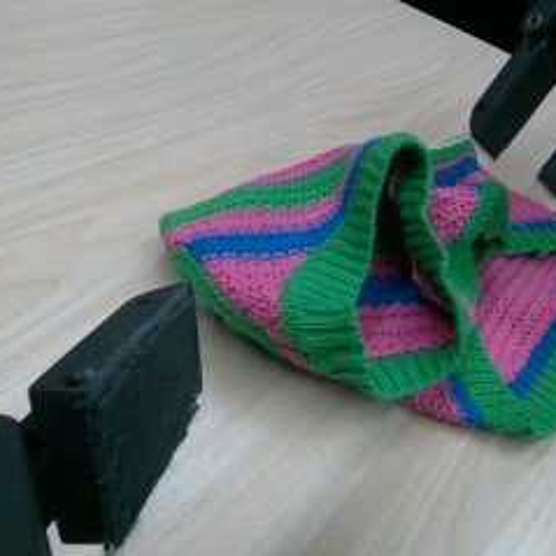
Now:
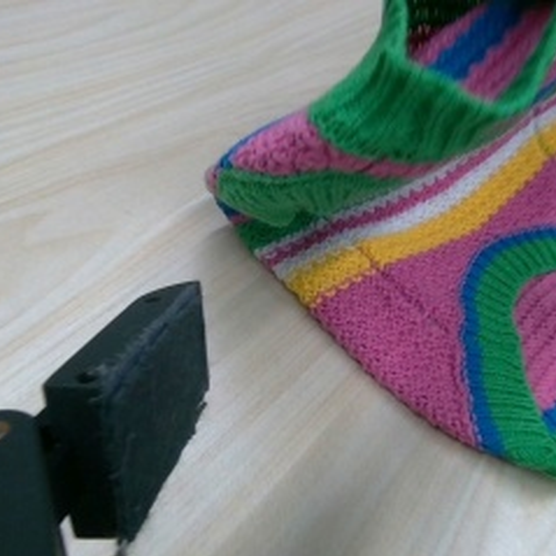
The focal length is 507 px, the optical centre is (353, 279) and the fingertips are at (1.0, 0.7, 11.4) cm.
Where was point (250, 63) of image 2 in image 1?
[270, 97]
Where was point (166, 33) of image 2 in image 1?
[197, 70]
